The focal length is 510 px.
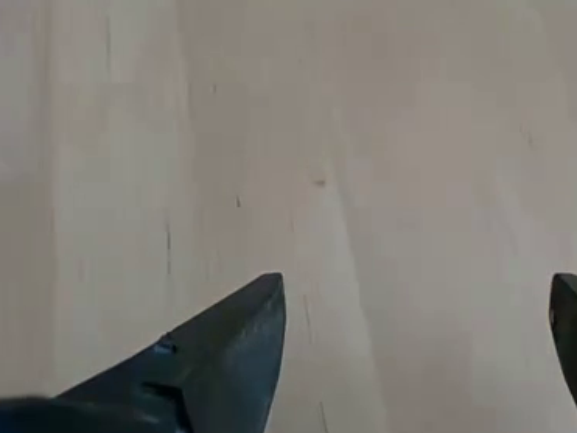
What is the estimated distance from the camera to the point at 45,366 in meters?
0.17

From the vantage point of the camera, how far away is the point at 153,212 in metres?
0.18

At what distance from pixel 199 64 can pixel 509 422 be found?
0.16m

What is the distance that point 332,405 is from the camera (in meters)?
0.15

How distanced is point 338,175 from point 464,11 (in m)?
0.09

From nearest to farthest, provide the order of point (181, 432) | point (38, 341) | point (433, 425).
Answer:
point (181, 432)
point (433, 425)
point (38, 341)

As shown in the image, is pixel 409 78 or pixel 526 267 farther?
pixel 409 78

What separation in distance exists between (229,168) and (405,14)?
0.09 metres

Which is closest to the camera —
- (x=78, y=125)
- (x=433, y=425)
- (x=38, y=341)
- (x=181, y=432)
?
(x=181, y=432)

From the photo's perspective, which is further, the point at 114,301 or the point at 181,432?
the point at 114,301

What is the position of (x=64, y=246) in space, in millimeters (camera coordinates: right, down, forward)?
(-71, 10, 178)

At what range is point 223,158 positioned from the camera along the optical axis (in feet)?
0.60

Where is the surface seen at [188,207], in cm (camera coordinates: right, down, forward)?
(-3.2, -0.3, 17.7)

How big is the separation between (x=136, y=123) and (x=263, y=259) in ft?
0.23

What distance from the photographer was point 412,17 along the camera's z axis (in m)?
0.19

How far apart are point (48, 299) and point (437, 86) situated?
0.15 meters

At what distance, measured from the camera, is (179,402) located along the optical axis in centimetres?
6.4

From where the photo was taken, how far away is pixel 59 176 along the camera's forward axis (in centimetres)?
18.7

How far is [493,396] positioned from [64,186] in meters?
0.16

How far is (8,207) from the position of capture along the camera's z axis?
18.5cm

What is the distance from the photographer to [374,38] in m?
0.19

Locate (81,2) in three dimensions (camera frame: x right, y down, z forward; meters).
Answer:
(-0.079, -0.084, 0.212)
